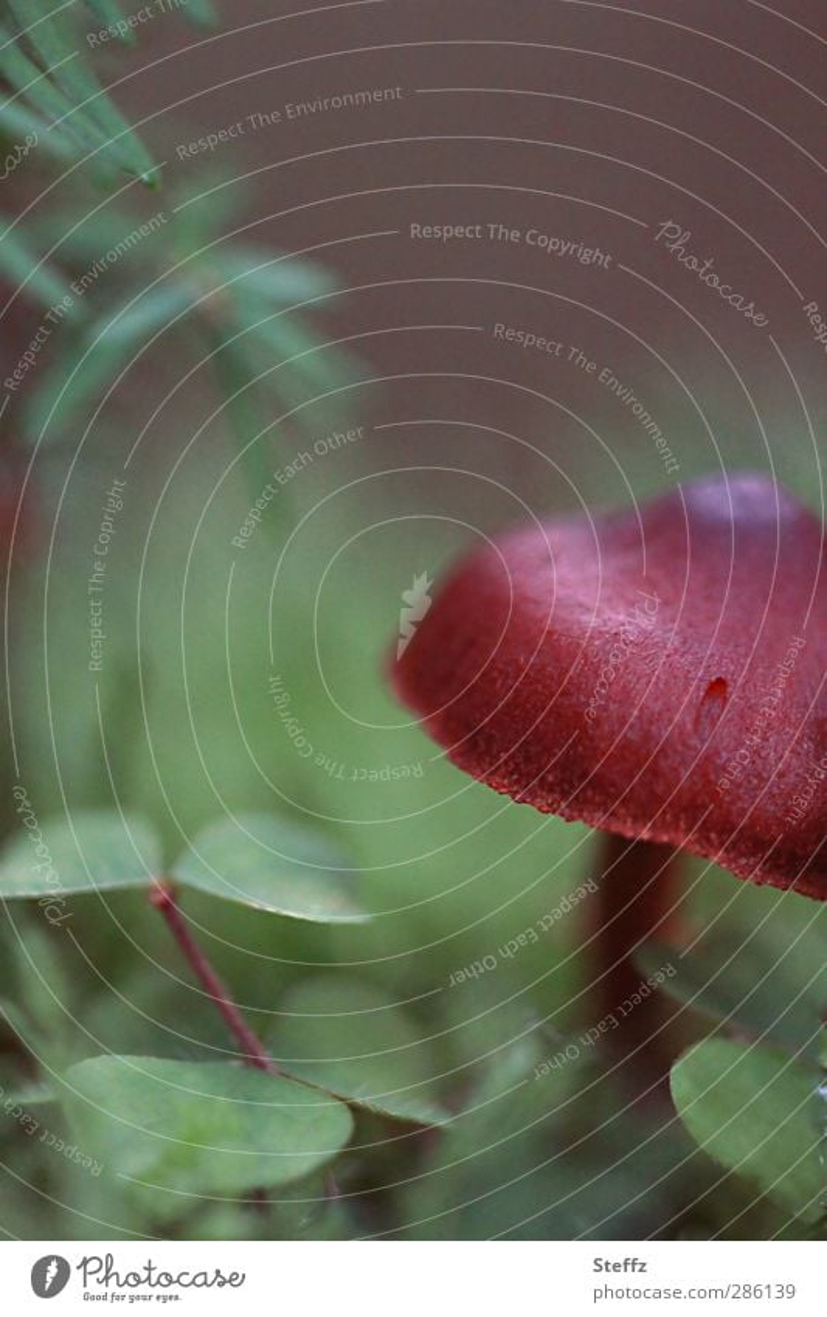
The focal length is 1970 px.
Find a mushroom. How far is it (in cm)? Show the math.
Pixel: (644, 687)
Endpoints: (509, 534), (826, 897)
Apparent span = sqrt((826 - 509)**2 + (897 - 534)**2) = 482 px
Actual span ~ 2.7 cm
Distance = focal length * actual span / apparent span = 1970 * 2.7 / 482 = 11.0 cm
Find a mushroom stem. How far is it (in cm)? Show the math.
Pixel: (630, 928)
Endpoints: (629, 1043), (636, 841)
Apparent span = sqrt((636 - 629)**2 + (1043 - 841)**2) = 202 px
Actual span ~ 1.3 cm
Distance = focal length * actual span / apparent span = 1970 * 1.3 / 202 = 12.7 cm
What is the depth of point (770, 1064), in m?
0.112
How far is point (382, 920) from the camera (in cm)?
13.5
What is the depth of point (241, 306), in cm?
13.3
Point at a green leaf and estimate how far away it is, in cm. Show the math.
Pixel: (202, 1125)
Endpoints: (69, 1109), (345, 1140)
Apparent span = sqrt((345 - 69)**2 + (1140 - 1109)**2) = 278 px
Actual span ~ 1.5 cm
Distance = focal length * actual span / apparent span = 1970 * 1.5 / 278 = 10.6 cm
